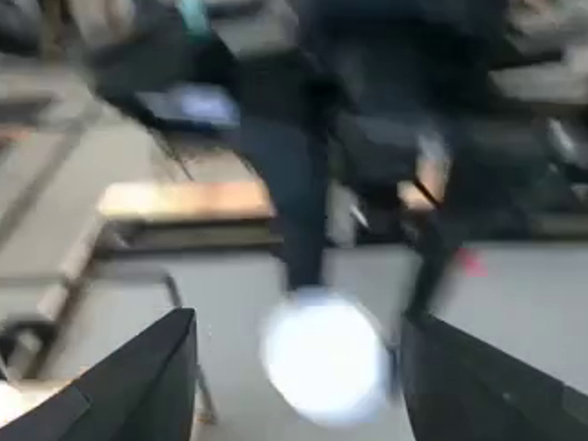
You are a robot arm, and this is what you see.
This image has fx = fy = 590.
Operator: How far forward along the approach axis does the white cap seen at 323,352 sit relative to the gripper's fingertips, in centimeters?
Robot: The white cap seen at 323,352: 1.8 cm.
